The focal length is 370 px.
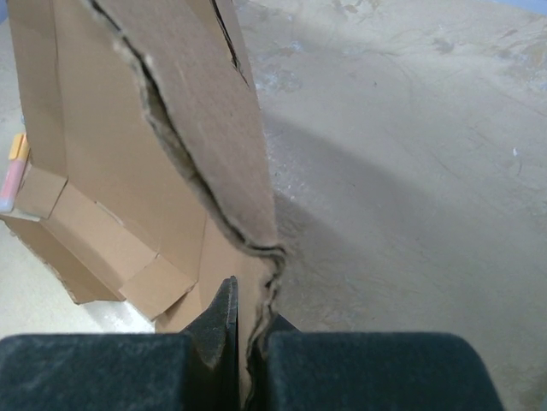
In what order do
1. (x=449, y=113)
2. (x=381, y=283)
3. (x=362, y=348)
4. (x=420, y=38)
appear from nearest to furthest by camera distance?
(x=362, y=348)
(x=381, y=283)
(x=449, y=113)
(x=420, y=38)

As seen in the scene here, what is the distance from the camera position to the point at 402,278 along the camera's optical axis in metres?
0.327

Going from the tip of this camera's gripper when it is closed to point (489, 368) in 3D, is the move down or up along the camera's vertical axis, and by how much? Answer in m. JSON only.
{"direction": "down", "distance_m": 0.095}

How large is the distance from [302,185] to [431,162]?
12.2 cm

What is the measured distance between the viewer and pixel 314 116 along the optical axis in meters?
0.408

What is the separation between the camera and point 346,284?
0.337 m

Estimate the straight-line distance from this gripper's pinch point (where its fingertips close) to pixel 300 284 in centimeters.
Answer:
20.8

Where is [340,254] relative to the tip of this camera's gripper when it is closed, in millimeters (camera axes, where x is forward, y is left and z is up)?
(200, -74, -17)

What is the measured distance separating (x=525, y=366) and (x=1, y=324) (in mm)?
529

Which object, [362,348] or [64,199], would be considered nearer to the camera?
[362,348]

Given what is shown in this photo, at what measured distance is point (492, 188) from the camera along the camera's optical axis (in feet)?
1.102

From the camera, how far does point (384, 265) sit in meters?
0.335

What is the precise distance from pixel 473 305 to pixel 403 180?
0.400 feet

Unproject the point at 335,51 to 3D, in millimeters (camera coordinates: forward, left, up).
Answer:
(433, -70, 176)

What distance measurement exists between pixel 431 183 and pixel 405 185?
0.022m

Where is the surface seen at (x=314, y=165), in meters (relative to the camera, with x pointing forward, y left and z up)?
(0.387, -0.042, 0.041)

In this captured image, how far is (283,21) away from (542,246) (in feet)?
1.210

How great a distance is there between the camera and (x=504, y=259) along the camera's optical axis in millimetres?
314

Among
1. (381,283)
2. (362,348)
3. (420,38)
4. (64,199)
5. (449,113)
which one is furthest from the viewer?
(64,199)

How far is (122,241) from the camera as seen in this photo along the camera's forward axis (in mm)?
410

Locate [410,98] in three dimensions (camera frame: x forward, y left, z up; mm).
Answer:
(387, -138, 108)

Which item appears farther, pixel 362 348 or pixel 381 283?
pixel 381 283

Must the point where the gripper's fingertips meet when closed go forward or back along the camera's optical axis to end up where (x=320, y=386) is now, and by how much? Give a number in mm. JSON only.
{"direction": "back", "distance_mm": 115}

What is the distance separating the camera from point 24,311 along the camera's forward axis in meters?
0.413

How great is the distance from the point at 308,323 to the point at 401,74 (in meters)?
0.272

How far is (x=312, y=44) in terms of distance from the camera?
1.458 feet
